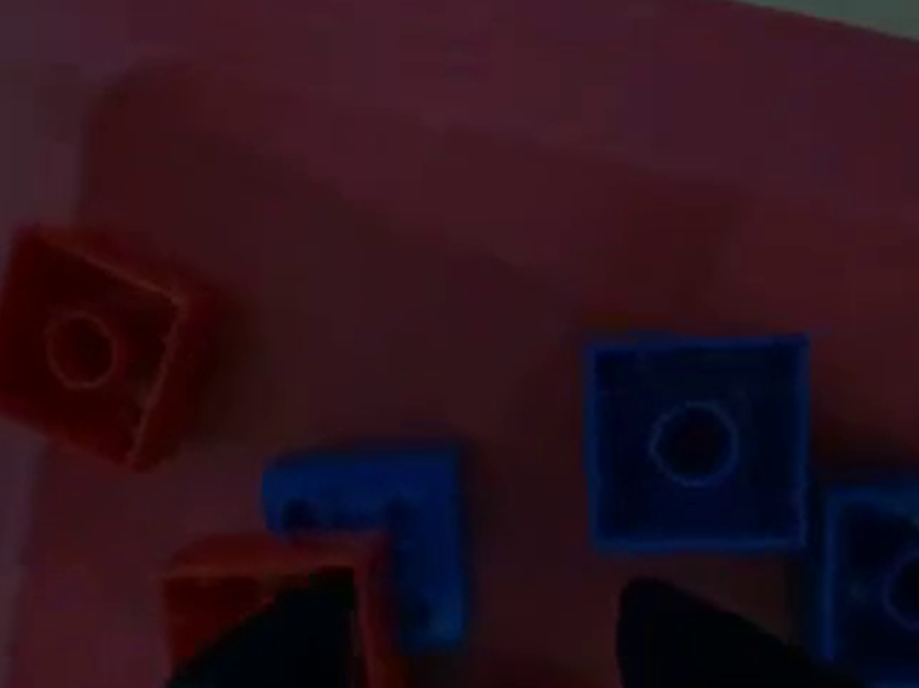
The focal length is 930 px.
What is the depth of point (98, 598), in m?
0.186
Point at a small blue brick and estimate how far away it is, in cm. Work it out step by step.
Position in the image: (694, 401)
Endpoints: (586, 443), (806, 443)
Apparent size = 806 - 586 = 220 px
True size ≈ 3.2 cm
Depth = focal length × true size / apparent size = 930 × 3.2 / 220 = 13.5 cm
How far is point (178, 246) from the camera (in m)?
0.169
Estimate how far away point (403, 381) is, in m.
0.167
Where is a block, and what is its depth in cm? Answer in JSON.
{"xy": [98, 352], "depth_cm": 16.1}
